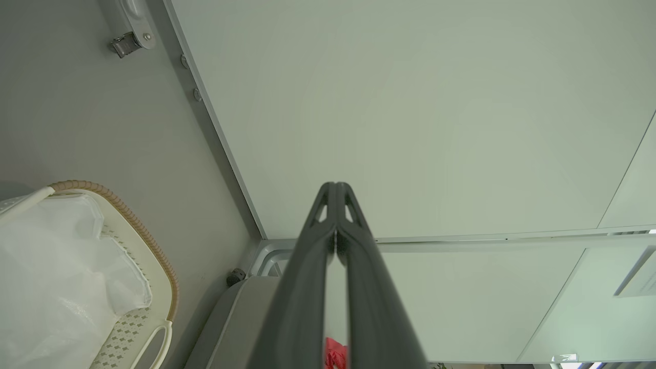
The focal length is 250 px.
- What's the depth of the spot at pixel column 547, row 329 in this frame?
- Approximately 1061 millimeters.
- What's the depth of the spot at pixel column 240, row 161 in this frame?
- Approximately 779 millimeters.
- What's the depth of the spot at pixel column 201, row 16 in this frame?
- Approximately 569 millimeters.
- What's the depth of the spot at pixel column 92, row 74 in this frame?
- Approximately 453 millimeters.
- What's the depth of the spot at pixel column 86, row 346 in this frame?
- Approximately 357 millimeters.
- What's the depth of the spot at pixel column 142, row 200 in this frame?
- Approximately 543 millimeters.
